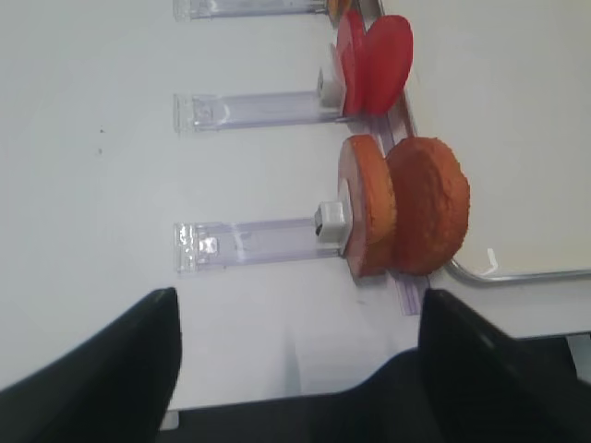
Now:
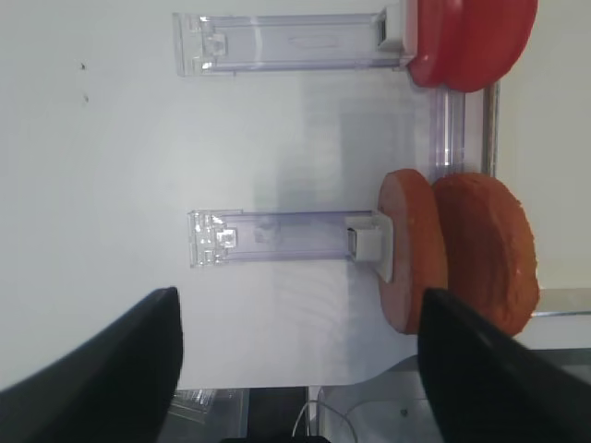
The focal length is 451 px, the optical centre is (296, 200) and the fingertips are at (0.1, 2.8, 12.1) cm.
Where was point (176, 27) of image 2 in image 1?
[175, 103]
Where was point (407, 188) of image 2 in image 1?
[357, 145]
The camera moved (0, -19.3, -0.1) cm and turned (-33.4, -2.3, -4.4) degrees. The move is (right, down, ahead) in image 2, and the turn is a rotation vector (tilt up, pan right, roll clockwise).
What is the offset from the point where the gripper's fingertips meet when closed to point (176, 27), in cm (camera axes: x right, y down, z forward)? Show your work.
Match in image 1: (175, 103)
Lens distortion: small
Without the rotation = (175, 103) rotated by (33.4, 2.3, 4.4) degrees = (174, -270)
Shift in y = -270 − 27 = -297 px
Pixels from centre = -270 − 200 = -470 px
Depth = (focal length × move down − pixels from centre × move ahead) ÷ shift = (451 × (-19.3) − (-470) × (-0.1)) ÷ (-297) = (-8704.3 − 47) ÷ (-297) = -8751.3 ÷ (-297) = 29.5 cm
Right of the camera = (x − centre x) × depth ÷ focal length = (176 − 296) × 29.5 ÷ 451 = -7.8 cm
Down from the camera = (y − centre y) × depth ÷ focal length = (27 − 200) × 29.5 ÷ 451 = -11.3 cm
From the fingertips = (right, down, depth) − fingertips = (-7.8, -11.3, 29.5) − (0.1, 2.8, 12.1) = (-7.9, -14.1, 17.4) cm
If I closed now, would that point be between the fingertips? no
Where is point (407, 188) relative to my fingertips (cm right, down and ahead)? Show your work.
Match in image 1: (357, 145)
Lens distortion: small
Without the rotation = (357, 145) rotated by (33.4, 2.3, 4.4) degrees = (415, -176)
Shift in y = -176 − 188 = -364 px
Pixels from centre = -176 − 200 = -376 px
Depth = (focal length × move down − pixels from centre × move ahead) ÷ shift = (451 × (-19.3) − (-376) × (-0.1)) ÷ (-364) = (-8704.3 − 37.6) ÷ (-364) = -8741.9 ÷ (-364) = 24.0 cm
Right of the camera = (x − centre x) × depth ÷ focal length = (407 − 296) × 24.0 ÷ 451 = 5.9 cm
Down from the camera = (y − centre y) × depth ÷ focal length = (188 − 200) × 24.0 ÷ 451 = -0.6 cm
From the fingertips = (right, down, depth) − fingertips = (5.9, -0.6, 24.0) − (0.1, 2.8, 12.1) = (5.8, -3.4, 11.9) cm
If I closed now, would that point be between the fingertips? no
